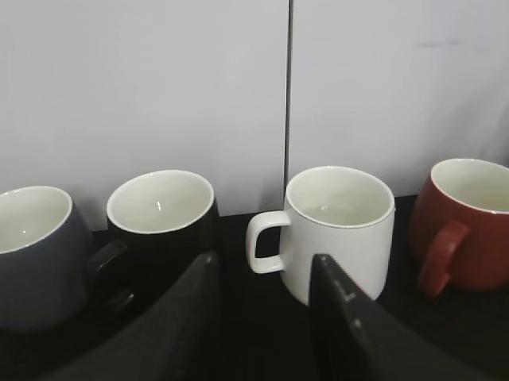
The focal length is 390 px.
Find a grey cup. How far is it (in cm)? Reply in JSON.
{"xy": [36, 253], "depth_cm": 26.2}
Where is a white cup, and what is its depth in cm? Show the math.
Location: (338, 231)
Endpoints: (248, 226), (391, 243)
Apparent size = sqrt((391 - 248)^2 + (243 - 226)^2) = 144 px
Physical size ≈ 10.6 cm
Depth = focal length * physical size / apparent size = 390 * 10.6 / 144 = 28.7 cm
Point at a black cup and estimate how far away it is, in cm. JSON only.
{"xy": [162, 208], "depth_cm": 33.9}
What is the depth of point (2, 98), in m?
0.313
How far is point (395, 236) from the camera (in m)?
0.365
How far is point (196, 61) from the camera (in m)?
0.318
